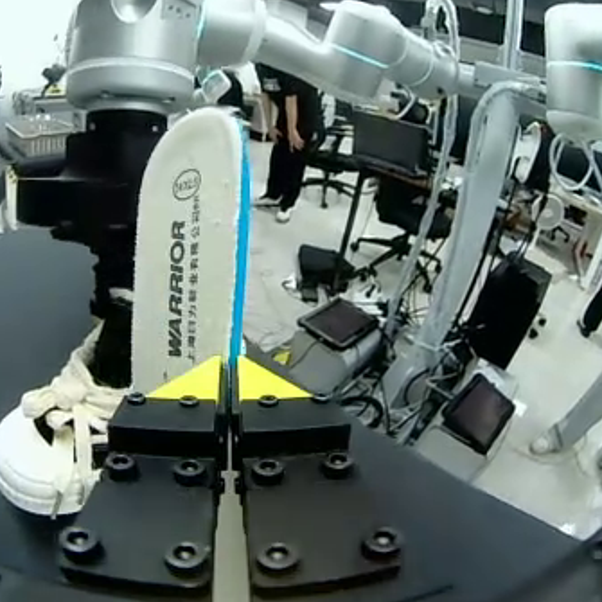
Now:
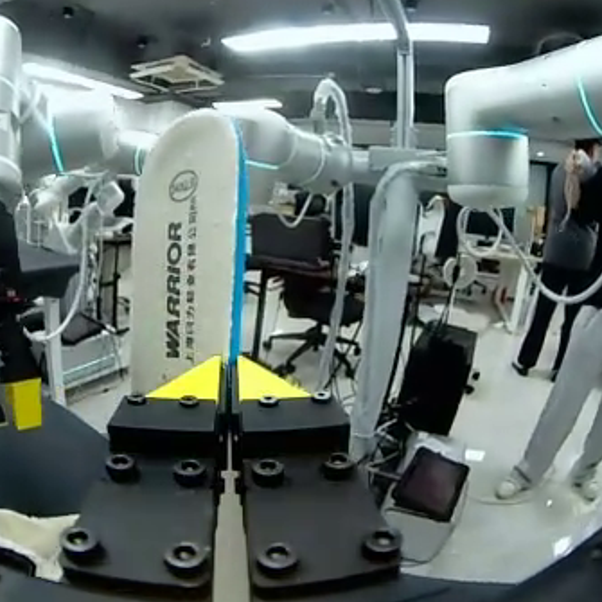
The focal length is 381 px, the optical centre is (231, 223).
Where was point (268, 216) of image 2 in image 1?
[370, 116]
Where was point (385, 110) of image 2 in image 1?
[493, 31]
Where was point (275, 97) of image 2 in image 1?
[385, 4]
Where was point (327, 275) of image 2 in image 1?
[422, 184]
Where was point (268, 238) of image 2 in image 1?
[369, 139]
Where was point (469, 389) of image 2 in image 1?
[533, 332]
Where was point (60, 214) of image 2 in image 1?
hidden
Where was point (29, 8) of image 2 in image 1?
out of view
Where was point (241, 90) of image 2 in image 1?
out of view
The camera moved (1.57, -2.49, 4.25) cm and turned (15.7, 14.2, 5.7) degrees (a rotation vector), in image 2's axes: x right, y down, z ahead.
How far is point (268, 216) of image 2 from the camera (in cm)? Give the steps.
Match in image 1: (370, 116)
Lens distortion: too large to triangulate
Depth ≈ 181.0 cm
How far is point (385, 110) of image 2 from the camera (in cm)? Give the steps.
Match in image 1: (493, 31)
Lens distortion: too large to triangulate
Depth ≈ 519.6 cm
